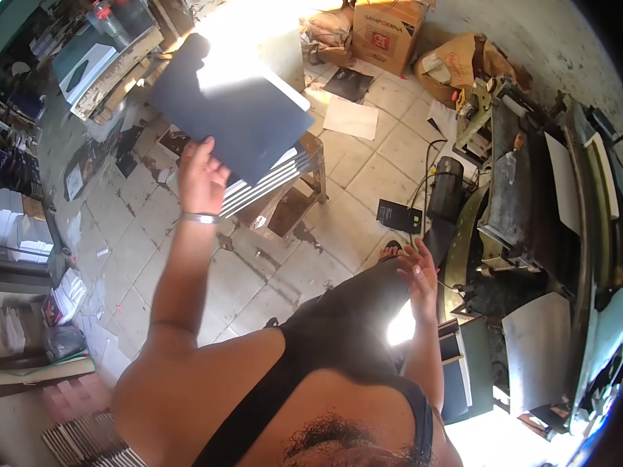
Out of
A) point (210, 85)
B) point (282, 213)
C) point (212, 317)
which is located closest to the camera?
point (210, 85)

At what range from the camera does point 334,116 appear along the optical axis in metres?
1.17

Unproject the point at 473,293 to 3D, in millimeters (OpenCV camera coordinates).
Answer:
(635, 225, 758)

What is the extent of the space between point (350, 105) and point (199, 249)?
1.17 metres

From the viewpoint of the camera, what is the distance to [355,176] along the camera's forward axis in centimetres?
114.2

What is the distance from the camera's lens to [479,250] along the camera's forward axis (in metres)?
0.78

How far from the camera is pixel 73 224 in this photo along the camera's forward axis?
101.8 centimetres

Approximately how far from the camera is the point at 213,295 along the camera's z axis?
1.10m

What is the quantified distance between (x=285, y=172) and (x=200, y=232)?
0.26m

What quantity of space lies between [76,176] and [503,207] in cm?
214.1

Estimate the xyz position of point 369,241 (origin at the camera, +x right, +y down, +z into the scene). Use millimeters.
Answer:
(269, 36, 1105)

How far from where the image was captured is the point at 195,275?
327 millimetres

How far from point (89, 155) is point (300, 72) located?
1.51 m

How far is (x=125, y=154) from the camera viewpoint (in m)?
1.13

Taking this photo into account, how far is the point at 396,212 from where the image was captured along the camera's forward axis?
1123 mm

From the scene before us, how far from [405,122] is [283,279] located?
1.05 m

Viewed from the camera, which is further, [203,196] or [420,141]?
[420,141]

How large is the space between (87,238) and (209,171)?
4.605 ft

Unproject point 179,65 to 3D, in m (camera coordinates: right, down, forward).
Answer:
(-0.188, -0.256, 0.255)

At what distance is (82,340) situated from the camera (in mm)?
856

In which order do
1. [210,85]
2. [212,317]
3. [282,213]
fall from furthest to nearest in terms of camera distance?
[212,317], [282,213], [210,85]

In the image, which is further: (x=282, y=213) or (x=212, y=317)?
(x=212, y=317)

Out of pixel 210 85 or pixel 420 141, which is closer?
pixel 210 85
